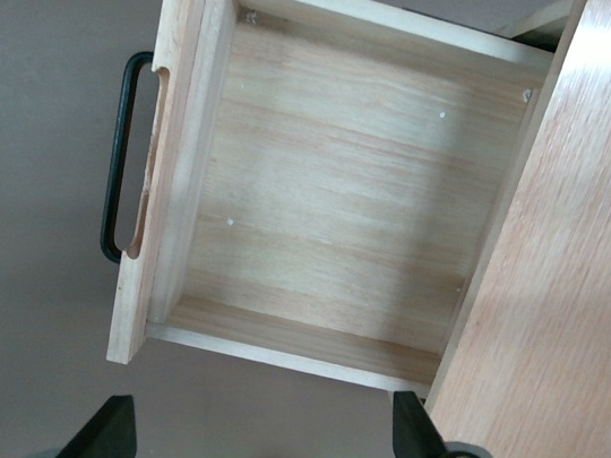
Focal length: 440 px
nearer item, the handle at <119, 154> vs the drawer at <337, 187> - the handle
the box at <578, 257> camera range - 11.6 inches
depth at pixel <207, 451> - 27.8 inches
